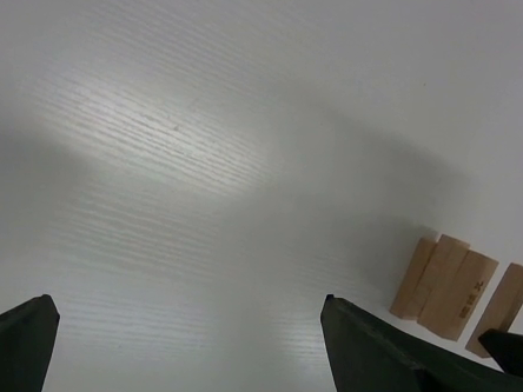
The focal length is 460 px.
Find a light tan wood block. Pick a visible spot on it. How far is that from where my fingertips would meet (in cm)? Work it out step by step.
Where the fingertips would meet: pixel (186, 306), depth ≈ 14.9 cm
Light tan wood block: pixel (450, 253), depth ≈ 38.4 cm
Ahead = object depth − fingertip depth = 38.4 − 14.9 = 23.5 cm
Right of the fingertips ≈ 21.1 cm
Down from the fingertips ≈ -1.5 cm
Total distance = √(ahead² + right² + down²) = √(23.5² + 21.1² + (-1.5)²) = 31.6 cm
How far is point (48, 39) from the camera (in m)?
0.220
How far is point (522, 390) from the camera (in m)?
0.072
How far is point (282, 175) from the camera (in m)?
0.312
